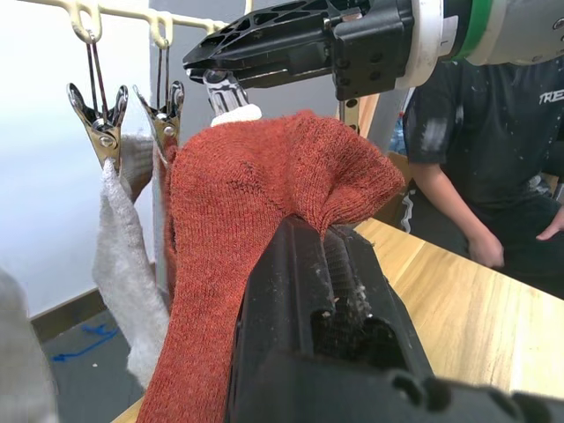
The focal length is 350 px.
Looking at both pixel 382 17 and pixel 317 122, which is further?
pixel 382 17

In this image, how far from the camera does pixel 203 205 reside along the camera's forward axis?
108mm

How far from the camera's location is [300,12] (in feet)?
0.52

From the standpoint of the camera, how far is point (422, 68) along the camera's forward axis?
7.02 inches

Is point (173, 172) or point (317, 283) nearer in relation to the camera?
point (317, 283)

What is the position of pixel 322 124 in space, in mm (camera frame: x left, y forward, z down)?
(-13, 110, -27)

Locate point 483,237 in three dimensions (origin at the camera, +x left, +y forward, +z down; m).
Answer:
(-0.524, 0.881, 0.069)

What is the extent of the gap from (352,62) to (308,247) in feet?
0.41

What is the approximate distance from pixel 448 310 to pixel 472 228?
552mm

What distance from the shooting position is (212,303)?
0.304 ft

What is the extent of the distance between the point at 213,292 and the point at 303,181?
0.130ft

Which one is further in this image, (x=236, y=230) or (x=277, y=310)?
(x=236, y=230)

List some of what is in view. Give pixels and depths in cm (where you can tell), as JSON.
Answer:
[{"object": "clip", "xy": [225, 89]}, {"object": "sock", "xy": [255, 193], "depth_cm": 10.7}, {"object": "dark T-shirt", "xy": [493, 175], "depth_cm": 87.4}]

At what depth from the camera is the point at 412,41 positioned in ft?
0.55

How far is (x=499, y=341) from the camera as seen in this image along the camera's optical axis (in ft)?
1.24

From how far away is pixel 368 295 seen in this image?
2.56 inches

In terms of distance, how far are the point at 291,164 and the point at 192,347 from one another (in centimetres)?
5.8

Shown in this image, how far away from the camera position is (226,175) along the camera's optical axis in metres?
0.11
